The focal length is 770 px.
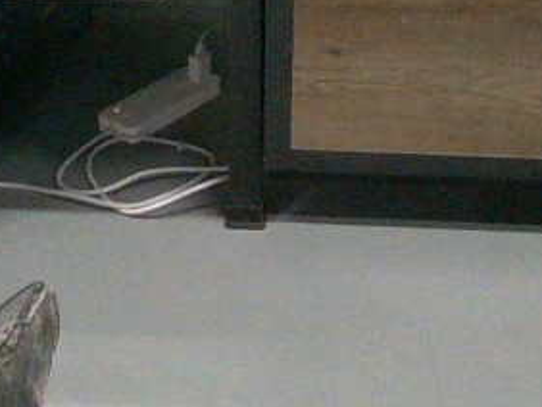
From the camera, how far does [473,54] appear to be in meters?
0.810

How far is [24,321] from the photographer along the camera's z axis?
0.090 metres

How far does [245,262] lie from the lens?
912mm

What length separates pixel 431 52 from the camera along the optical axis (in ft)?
2.666

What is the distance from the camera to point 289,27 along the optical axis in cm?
80.8

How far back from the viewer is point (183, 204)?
1001 millimetres

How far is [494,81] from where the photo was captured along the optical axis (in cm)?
82.6

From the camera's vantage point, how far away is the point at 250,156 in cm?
90.9

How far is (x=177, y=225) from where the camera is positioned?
3.171ft
